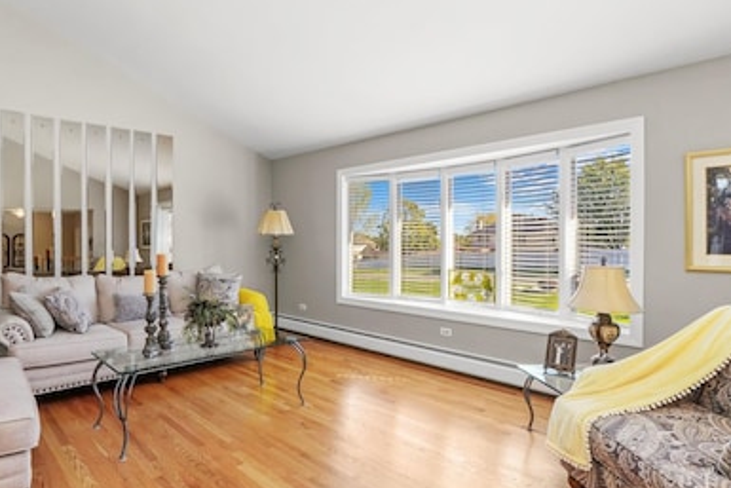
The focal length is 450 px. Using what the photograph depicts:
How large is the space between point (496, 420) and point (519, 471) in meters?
0.68

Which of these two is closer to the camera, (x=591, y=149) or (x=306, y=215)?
(x=591, y=149)

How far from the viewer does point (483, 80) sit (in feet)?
11.5

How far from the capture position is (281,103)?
4.52m

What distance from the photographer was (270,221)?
206 inches

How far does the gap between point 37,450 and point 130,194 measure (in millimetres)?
2969

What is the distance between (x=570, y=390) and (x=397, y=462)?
99 cm

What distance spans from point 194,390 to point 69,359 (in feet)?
3.21

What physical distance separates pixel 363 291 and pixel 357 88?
93.1 inches

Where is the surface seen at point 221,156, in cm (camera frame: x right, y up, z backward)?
(-188, 113, -555)

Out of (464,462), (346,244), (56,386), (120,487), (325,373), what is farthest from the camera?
(346,244)

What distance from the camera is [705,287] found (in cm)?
295

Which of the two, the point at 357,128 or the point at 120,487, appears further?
the point at 357,128

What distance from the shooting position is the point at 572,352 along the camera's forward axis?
9.45 ft

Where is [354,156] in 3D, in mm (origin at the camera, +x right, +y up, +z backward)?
(-165, 1021, -5129)

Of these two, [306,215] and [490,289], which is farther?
[306,215]

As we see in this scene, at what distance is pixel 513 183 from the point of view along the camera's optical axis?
405 centimetres

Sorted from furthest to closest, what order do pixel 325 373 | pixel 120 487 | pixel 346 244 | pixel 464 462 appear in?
pixel 346 244
pixel 325 373
pixel 464 462
pixel 120 487

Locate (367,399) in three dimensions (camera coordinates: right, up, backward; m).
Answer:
(-0.01, -1.19, -3.47)

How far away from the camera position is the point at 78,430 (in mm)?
2783

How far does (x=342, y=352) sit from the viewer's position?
4.93 meters

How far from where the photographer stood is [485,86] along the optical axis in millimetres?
3557

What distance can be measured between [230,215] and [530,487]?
14.9 feet
